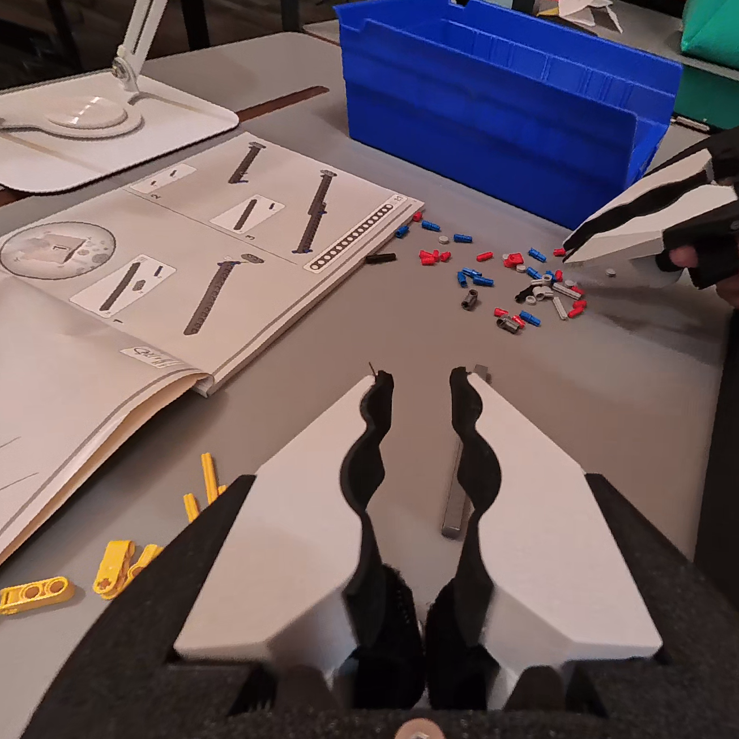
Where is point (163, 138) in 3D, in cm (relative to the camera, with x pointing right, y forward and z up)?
(-17.7, 47.4, 19.8)

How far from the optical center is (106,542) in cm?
20.3

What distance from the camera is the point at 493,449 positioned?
0.10m

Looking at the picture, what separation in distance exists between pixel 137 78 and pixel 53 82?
0.08 m

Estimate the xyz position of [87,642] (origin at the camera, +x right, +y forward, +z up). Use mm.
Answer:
(-39, 65, -39)

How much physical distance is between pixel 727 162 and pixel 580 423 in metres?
0.19

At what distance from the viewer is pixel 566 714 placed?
0.147 feet

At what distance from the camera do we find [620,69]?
20.02 inches

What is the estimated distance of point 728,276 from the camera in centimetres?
26.8

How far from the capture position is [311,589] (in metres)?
0.07

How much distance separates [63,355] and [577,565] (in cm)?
25.9

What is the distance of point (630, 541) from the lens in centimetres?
7.1

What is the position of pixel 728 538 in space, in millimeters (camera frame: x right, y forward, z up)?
(178, 193, -84)

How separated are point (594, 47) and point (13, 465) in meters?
0.63

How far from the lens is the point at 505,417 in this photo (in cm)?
10.8

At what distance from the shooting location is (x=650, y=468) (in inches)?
9.46
